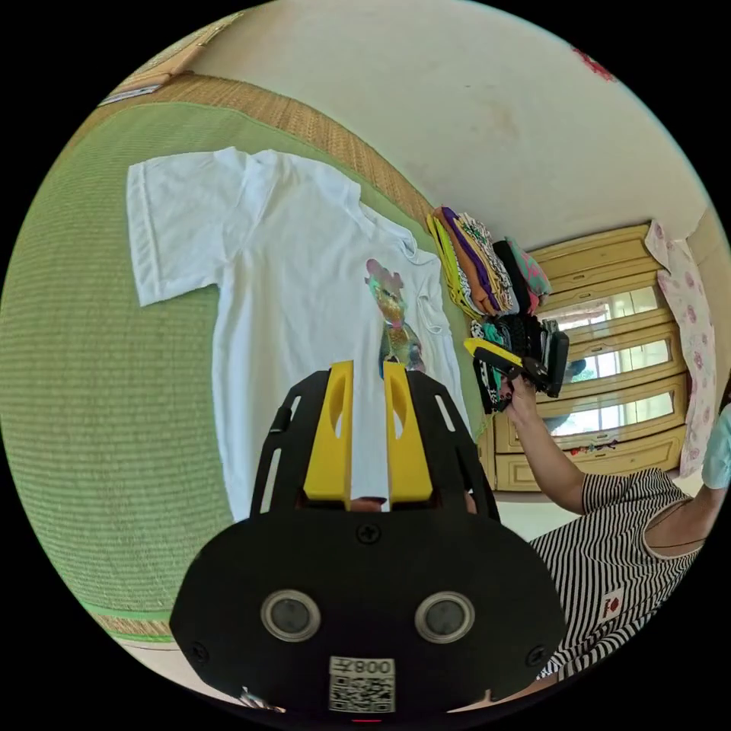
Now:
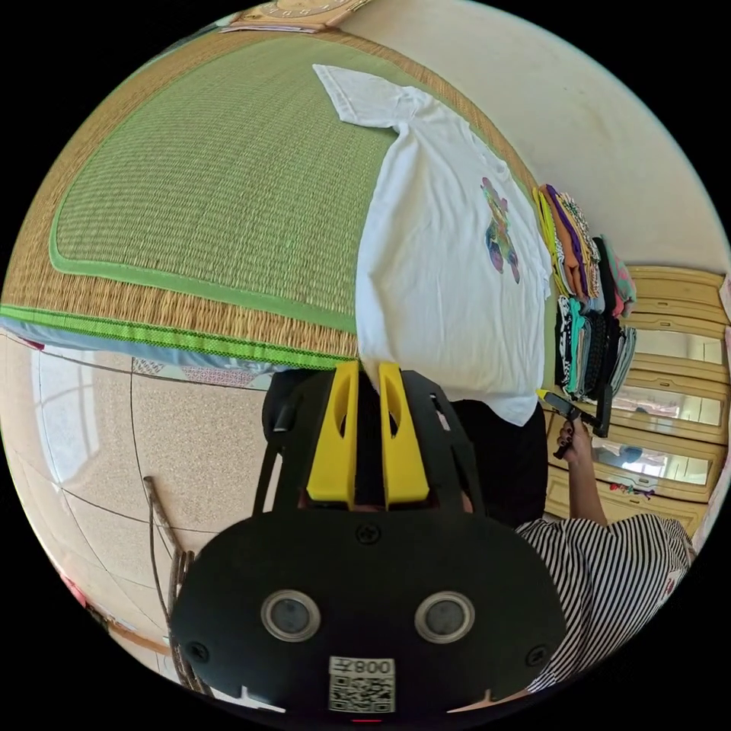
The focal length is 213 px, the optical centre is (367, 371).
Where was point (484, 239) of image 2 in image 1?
[377, 370]
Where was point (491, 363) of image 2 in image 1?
hidden
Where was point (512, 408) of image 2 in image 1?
hidden
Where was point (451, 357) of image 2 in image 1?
hidden
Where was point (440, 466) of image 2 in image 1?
on the gripper
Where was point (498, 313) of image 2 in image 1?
hidden
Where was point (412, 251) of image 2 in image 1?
hidden
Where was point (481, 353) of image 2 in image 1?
hidden
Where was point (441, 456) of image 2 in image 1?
on the gripper
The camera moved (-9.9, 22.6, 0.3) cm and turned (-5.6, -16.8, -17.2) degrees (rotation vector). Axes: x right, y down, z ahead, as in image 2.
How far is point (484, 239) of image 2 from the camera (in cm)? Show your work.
In image 1: (377, 370)
Lens distortion: too large to triangulate
Depth by eye: about 31.2 cm
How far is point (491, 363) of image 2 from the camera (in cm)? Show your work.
In image 1: hidden, so can't triangulate
Depth by eye: about 33.1 cm
